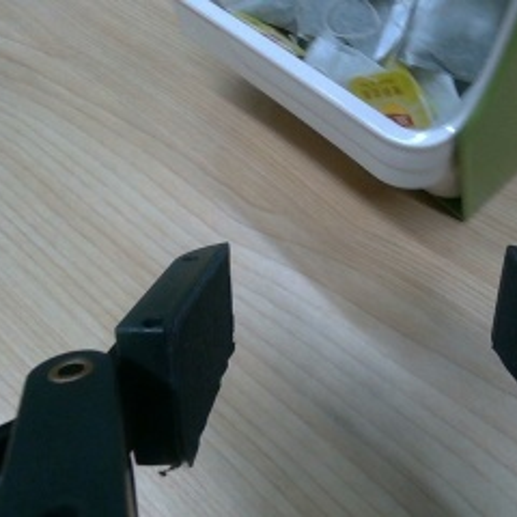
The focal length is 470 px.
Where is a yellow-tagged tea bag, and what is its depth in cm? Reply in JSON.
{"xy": [390, 91], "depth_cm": 15.8}
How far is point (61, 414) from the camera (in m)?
0.06
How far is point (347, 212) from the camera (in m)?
0.19
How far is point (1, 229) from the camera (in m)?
0.19
